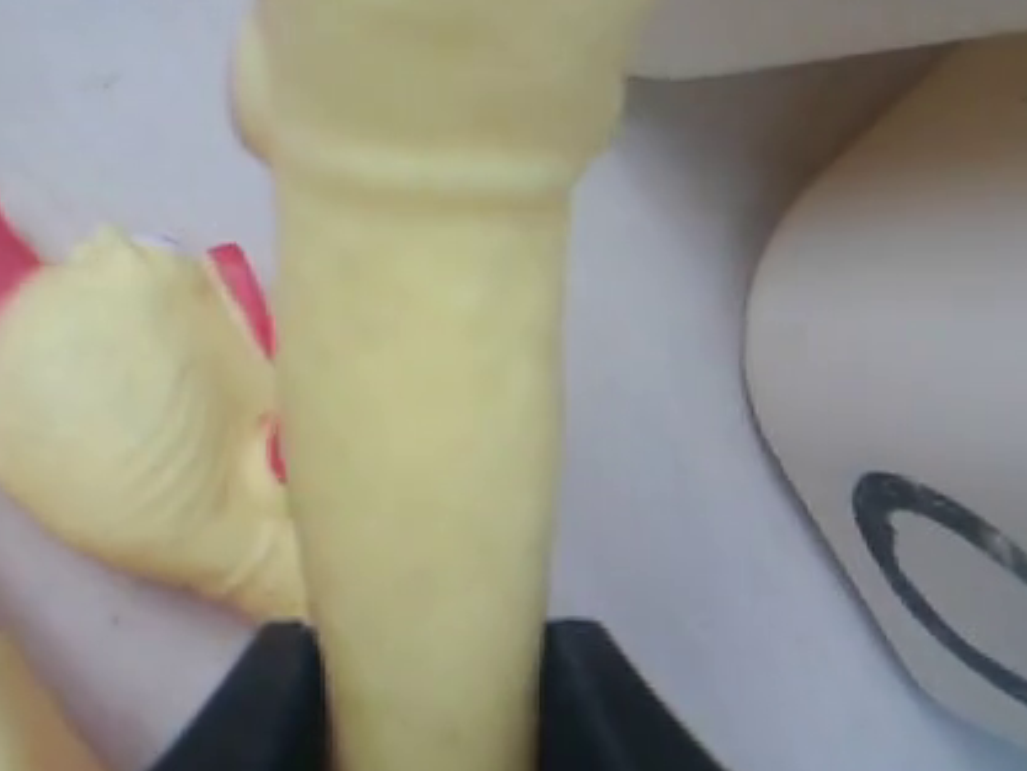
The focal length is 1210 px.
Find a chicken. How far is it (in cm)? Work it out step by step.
Location: (102, 378)
Edges: (84, 549), (157, 245)
Span in the image = sqrt((157 - 84)^2 + (549 - 245)^2) = 313 px
Real span ≈ 5.0 cm
Distance from the camera = focal length * real span / span in the image = 1210 * 5.0 / 313 = 19.3 cm
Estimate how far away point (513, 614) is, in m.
0.095
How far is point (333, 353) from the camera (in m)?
0.086
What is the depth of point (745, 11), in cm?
19.5
